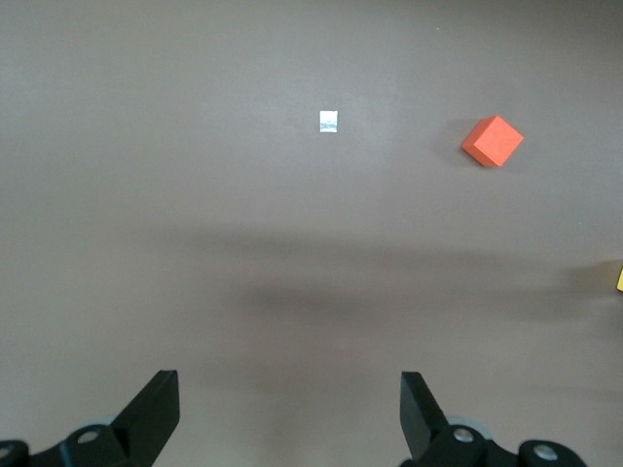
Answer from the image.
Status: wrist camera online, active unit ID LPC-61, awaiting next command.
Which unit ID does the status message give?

LPC-61

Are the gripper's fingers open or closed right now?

They are open.

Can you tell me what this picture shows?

Two black gripper fingers are spread apart over a smooth grey surface with an orange-red cube, a small white tag and a bit of something yellow at the right edge.

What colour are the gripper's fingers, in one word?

Black

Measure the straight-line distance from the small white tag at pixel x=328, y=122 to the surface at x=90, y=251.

0.413 m

